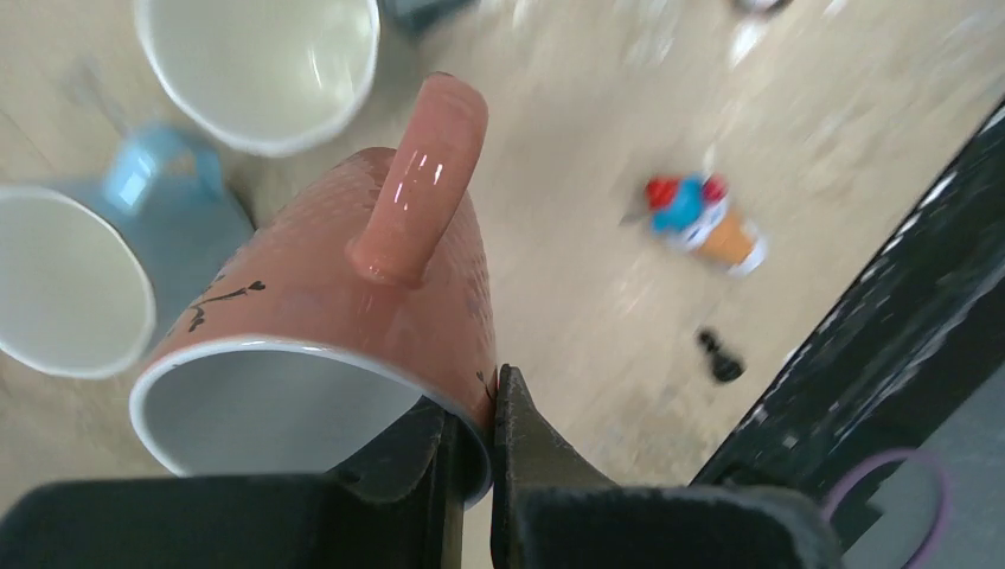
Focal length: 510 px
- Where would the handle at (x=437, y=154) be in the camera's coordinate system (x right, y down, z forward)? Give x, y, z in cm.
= (-1.4, -2.5, 9.6)
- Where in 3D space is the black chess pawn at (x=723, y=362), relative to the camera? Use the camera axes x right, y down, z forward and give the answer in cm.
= (13.2, 4.5, 31.5)
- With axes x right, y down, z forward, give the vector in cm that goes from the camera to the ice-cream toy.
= (9.7, -3.6, 26.5)
